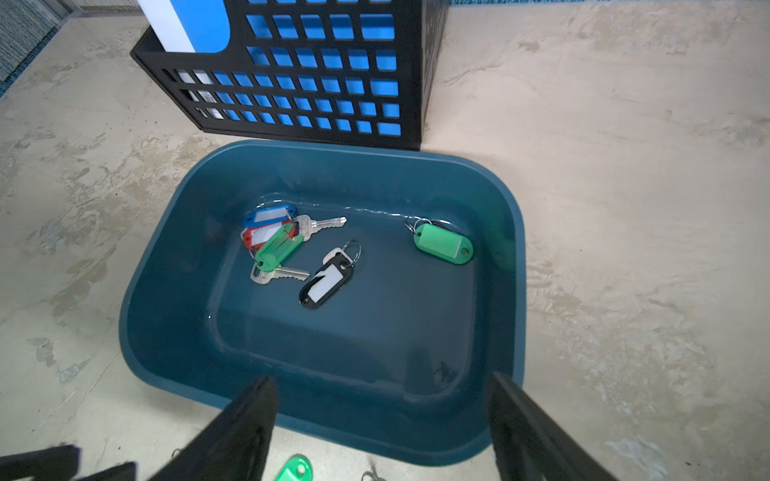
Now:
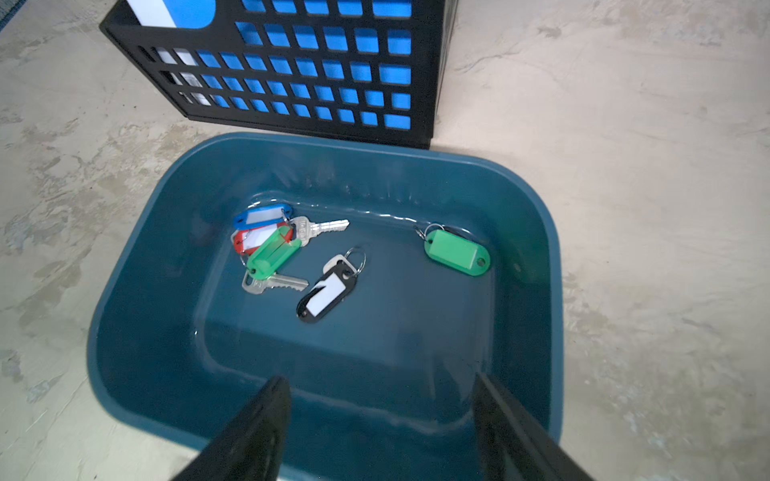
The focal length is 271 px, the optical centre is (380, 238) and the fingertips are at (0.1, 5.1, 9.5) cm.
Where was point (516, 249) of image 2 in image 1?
[493, 238]
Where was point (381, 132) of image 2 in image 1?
[375, 138]
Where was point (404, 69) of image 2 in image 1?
[392, 82]
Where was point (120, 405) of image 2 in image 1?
[152, 373]
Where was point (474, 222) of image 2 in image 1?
[458, 216]
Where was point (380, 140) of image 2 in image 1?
[374, 146]
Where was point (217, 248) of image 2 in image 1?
[229, 244]
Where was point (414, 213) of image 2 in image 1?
[404, 209]
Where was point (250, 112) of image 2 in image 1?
[258, 124]
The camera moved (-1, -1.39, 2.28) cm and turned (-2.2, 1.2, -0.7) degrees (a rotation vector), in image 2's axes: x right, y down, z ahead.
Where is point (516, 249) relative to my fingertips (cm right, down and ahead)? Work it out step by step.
In image 1: (493, 238)
Lens distortion: small
Without the rotation = (493, 238) rotated by (2.2, -1.2, 0.7) degrees = (487, 229)
Shift in x = 487 - 516 = -29 px
Pixels from centre = 487 - 380 = 107 px
Depth = (focal length * move right - pixels from centre * move ahead) / shift = (271 * (-1) - 107 * 2.28) / (-29) = (-271 - 243.96) / (-29) = -514.96 / (-29) = 17.8 cm
Right of the camera = (x - centre x) * depth / focal length = (516 - 380) * 17.8 / 271 = 8.9 cm
Down from the camera = (y - centre y) * depth / focal length = (249 - 238) * 17.8 / 271 = 0.7 cm
Offset = (right, down, depth) - fingertips = (8.9, 0.7, 17.8) - (0.1, 5.1, 9.5) = (8.8, -4.4, 8.3) cm
Between the fingers? no
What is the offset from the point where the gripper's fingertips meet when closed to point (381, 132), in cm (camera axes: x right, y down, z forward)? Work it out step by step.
In image 1: (375, 138)
Lens distortion: small
Without the rotation = (375, 138) rotated by (2.2, -1.2, 0.7) degrees = (371, 126)
Shift in x = 371 - 381 = -10 px
Pixels from centre = 371 - 380 = -9 px
Depth = (focal length * move right - pixels from centre * move ahead) / shift = (271 * (-1) - (-9) * 2.28) / (-10) = (-271 - (-20.52)) / (-10) = -250.48 / (-10) = 25.0 cm
Right of the camera: about 0.2 cm
Down from the camera: about -9.1 cm
Offset = (right, down, depth) - fingertips = (0.2, -9.1, 25.0) - (0.1, 5.1, 9.5) = (0.1, -14.2, 15.5) cm
Between the fingers? no
